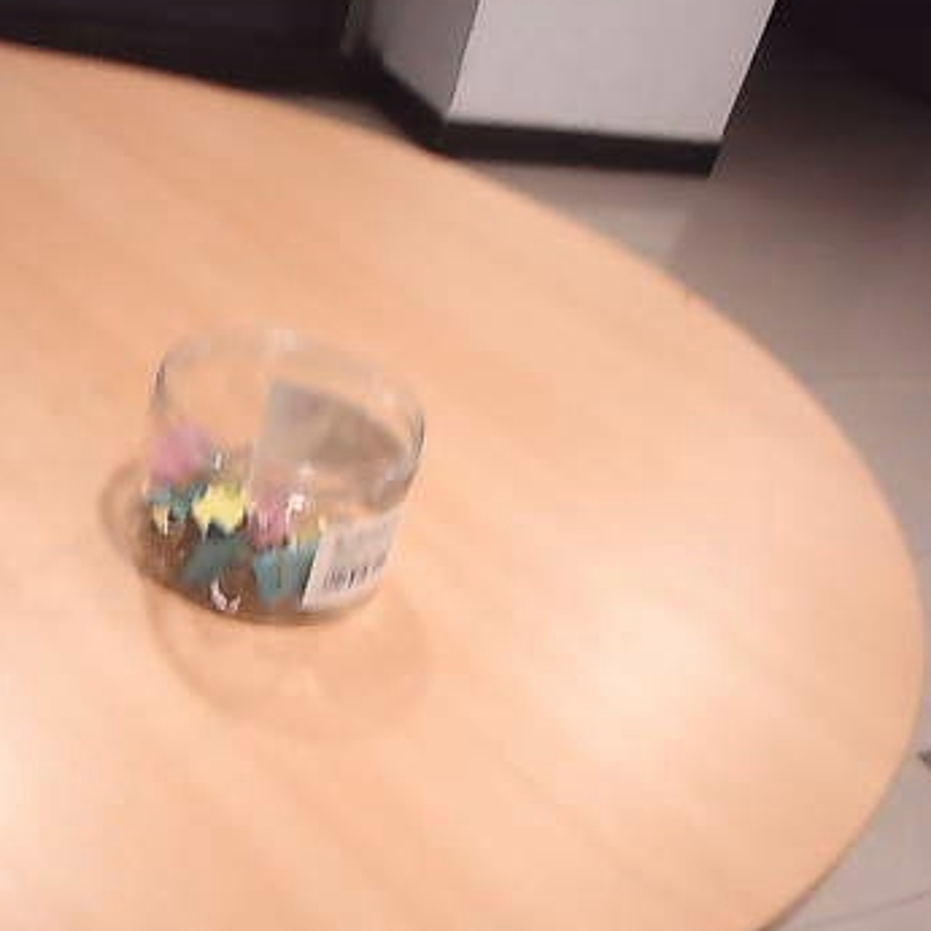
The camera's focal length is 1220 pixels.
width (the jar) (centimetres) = 9.2
